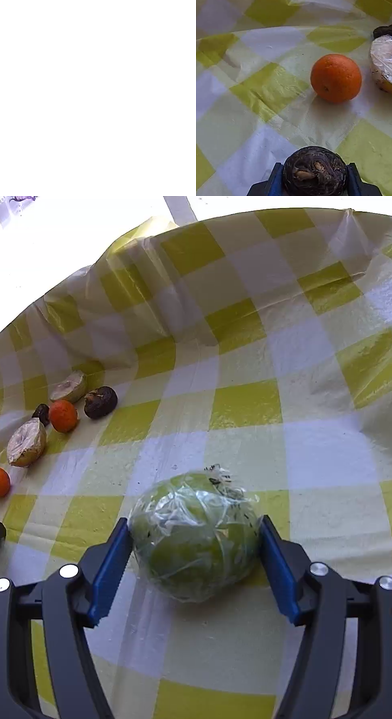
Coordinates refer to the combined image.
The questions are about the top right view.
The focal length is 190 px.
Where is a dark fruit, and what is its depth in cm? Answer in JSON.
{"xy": [314, 180], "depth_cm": 10.5}
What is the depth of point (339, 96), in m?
0.146
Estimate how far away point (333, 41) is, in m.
0.216
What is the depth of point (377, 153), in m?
0.139
